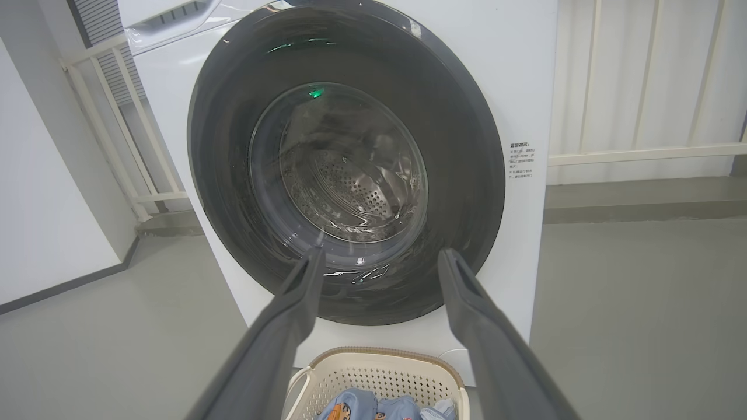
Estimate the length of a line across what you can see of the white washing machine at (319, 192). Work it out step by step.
True span ≈ 59.7 cm
Edge pixels: (187, 192), (544, 192)
Apparent span = 544 - 187 = 357 px
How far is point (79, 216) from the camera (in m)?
1.35
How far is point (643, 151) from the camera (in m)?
1.12
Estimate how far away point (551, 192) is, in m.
1.32
